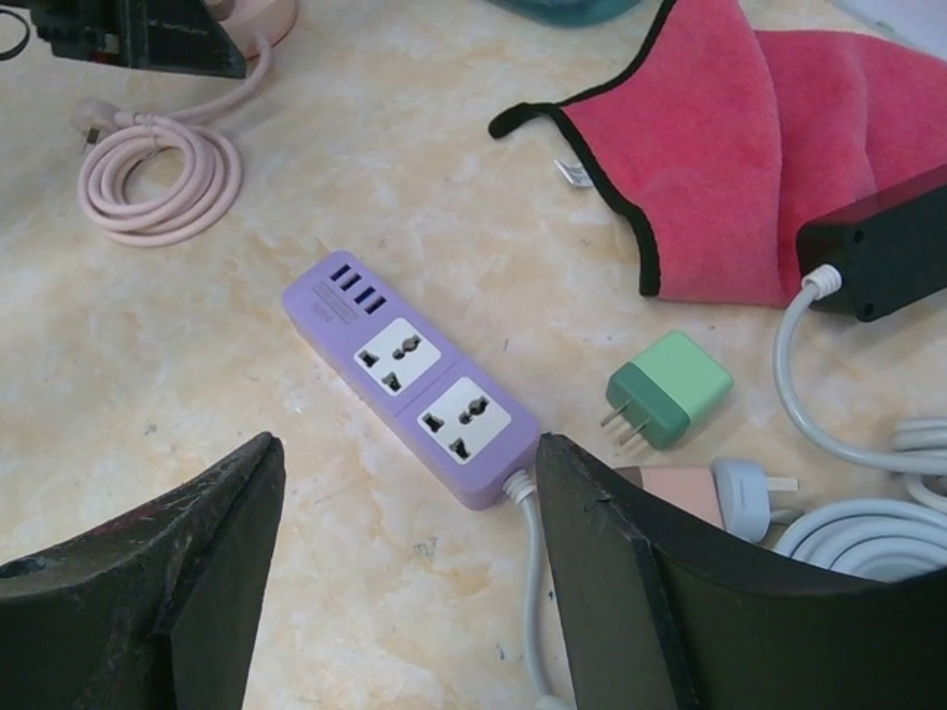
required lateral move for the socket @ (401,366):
left
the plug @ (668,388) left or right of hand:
right
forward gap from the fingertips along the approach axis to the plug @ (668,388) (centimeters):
10
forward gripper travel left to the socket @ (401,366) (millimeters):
126
